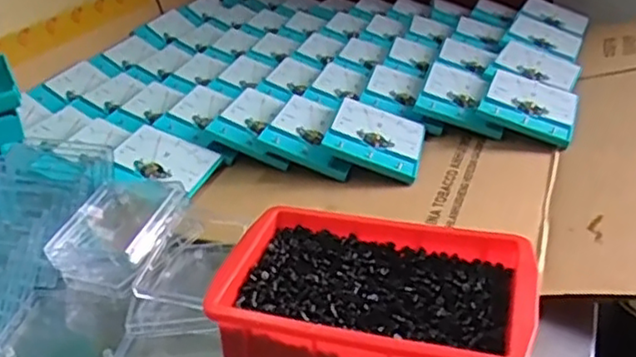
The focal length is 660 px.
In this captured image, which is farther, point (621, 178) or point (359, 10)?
point (359, 10)

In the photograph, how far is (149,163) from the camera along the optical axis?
25.27 inches

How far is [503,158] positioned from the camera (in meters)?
0.69

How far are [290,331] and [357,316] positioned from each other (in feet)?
0.20

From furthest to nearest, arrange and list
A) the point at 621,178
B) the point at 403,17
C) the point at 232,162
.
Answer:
the point at 403,17 > the point at 232,162 > the point at 621,178

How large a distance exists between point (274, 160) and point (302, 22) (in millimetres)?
399

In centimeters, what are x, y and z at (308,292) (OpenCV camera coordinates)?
(-0.7, 8.0, 46.1)

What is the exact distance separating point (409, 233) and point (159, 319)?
19.6 cm

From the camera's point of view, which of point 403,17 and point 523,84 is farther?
point 403,17

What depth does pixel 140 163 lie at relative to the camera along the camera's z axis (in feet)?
2.09

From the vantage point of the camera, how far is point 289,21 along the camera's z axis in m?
1.02

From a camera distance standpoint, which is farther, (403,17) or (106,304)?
(403,17)

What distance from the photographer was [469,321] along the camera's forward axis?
0.43 meters

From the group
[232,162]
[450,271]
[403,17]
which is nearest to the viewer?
[450,271]

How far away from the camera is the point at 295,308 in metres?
0.45

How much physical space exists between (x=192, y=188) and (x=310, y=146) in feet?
0.40

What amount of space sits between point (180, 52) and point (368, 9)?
333 mm

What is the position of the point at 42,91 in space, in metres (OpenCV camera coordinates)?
(-0.325, -0.102, 0.765)

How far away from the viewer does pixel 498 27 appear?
964 millimetres

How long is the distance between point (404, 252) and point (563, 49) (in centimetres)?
53.0

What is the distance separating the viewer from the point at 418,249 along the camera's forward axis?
1.626ft

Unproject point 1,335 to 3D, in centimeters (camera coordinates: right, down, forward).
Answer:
(-23.8, 11.8, 48.1)

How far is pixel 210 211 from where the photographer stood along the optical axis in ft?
2.16
